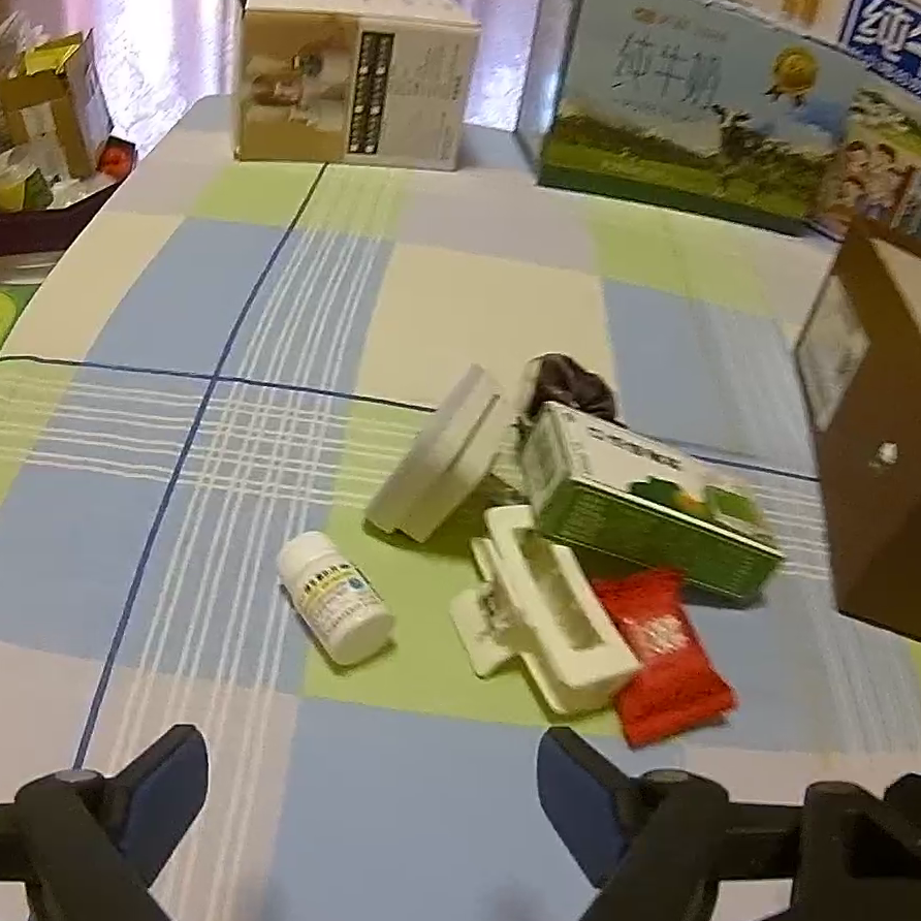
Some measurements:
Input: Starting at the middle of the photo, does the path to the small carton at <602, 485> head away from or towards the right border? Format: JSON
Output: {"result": "towards"}
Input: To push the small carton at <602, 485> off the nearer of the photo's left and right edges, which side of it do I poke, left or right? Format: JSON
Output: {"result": "left"}
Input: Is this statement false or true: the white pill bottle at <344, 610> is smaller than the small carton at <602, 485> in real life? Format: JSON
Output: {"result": "true"}
